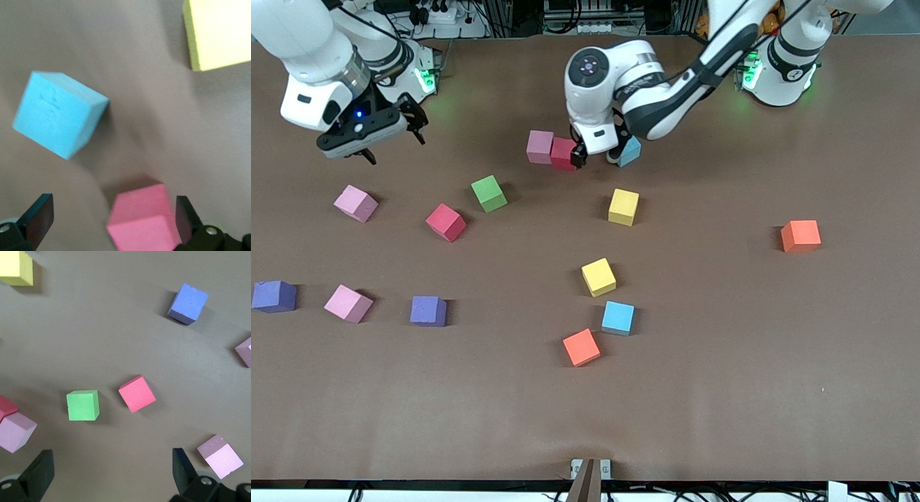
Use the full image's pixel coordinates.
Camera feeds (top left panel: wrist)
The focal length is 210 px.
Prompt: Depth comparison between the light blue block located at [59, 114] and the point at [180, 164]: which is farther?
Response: point at [180, 164]

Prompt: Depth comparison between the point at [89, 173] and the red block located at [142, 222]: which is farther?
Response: point at [89, 173]

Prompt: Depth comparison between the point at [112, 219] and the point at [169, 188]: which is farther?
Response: point at [169, 188]

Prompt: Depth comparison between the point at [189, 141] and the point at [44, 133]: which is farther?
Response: point at [189, 141]

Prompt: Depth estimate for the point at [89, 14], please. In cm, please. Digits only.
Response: 21.7

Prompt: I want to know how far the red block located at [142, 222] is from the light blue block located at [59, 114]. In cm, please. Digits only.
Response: 12.6

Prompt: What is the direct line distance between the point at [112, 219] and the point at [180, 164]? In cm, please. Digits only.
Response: 9.4

